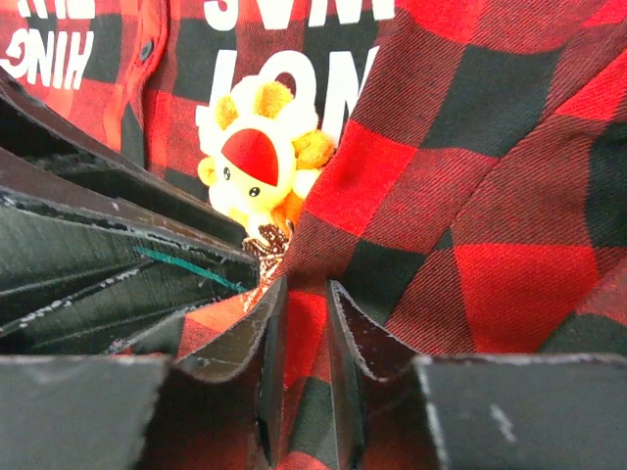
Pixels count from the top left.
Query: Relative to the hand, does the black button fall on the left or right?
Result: left
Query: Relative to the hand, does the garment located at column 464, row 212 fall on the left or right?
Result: right
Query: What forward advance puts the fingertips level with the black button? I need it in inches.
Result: 4.9
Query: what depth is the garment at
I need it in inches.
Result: 4.7
